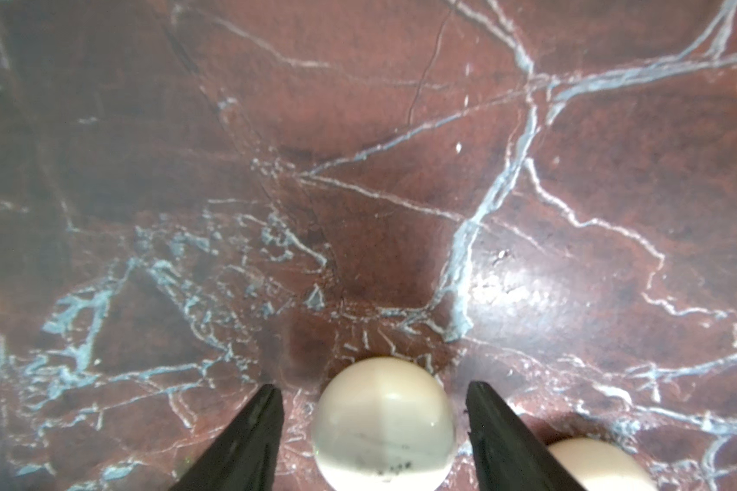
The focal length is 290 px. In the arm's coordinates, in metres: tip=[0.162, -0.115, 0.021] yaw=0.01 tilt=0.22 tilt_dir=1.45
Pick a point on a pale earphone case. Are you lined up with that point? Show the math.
Pale earphone case: at (384, 426)
Going straight down, the gripper lands at: (374, 393)
Offset right in the picture ≈ 0.003 m
Offset up in the picture ≈ -0.005 m
Picture right, in the arm's axes = (cos(yaw), sin(yaw)) = (cos(0.01), sin(0.01)) = (1.000, 0.010)
Picture up, in the arm's axes = (-sin(yaw), cos(yaw)) = (-0.010, 1.000)
Move = offset right · picture right + offset up · picture up = 0.003 · (1.000, 0.010) + (-0.005) · (-0.010, 1.000) = (0.003, -0.005) m
New position = tip + move = (0.162, -0.115) + (0.003, -0.005) = (0.165, -0.120) m
Distance to move = √(0.003² + (-0.005)²) = 0.006 m
Lined up (within 0.02 m)? 0.006 < 0.02, so yes
